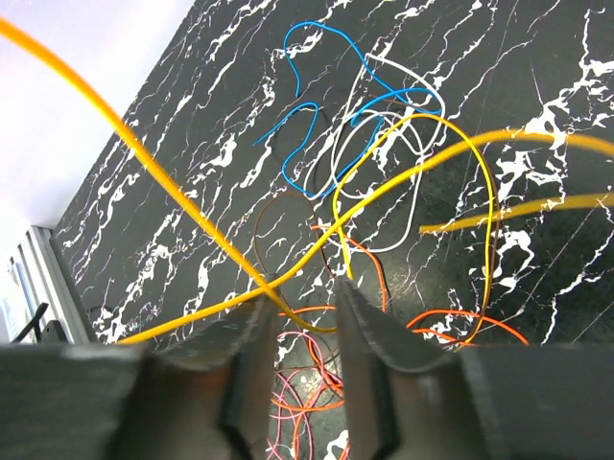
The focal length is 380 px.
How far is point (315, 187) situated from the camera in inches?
13.75

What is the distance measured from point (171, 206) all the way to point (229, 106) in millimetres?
138

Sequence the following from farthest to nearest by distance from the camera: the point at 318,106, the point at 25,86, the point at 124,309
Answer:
the point at 25,86 → the point at 124,309 → the point at 318,106

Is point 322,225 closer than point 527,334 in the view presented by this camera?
No

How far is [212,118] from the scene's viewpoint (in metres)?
0.448

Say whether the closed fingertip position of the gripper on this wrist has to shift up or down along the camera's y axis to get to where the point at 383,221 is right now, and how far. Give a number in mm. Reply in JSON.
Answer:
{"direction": "up", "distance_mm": 29}

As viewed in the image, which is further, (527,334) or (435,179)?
(435,179)

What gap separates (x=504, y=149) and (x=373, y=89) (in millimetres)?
129

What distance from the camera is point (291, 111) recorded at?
0.384 metres

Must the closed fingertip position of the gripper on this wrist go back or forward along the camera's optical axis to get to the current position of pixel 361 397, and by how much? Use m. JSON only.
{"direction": "back", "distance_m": 0.077}

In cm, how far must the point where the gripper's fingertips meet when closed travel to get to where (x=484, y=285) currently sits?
16.3

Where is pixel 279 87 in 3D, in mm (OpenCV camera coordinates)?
(-33, -157, 401)

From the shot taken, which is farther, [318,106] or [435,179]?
[318,106]

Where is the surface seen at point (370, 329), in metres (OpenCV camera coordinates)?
(0.014, 0.023, 0.090)

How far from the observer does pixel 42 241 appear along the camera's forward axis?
0.619 meters

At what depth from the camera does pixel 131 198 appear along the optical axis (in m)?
0.501

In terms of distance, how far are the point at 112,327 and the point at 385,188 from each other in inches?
14.80

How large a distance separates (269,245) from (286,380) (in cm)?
12.3

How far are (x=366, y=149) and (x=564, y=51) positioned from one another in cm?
15.7

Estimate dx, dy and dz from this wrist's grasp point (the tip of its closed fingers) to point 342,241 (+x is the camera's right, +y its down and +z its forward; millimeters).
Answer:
(29, -14, 171)

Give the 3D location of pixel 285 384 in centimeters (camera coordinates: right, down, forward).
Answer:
(-2.2, 12.8, 31.9)

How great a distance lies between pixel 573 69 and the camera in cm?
25.7

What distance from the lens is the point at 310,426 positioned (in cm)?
30.0

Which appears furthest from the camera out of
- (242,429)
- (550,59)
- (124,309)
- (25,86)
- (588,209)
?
(25,86)

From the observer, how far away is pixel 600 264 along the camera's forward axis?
0.227 m

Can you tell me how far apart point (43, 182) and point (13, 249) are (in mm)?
143

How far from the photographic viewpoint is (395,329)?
0.091 m
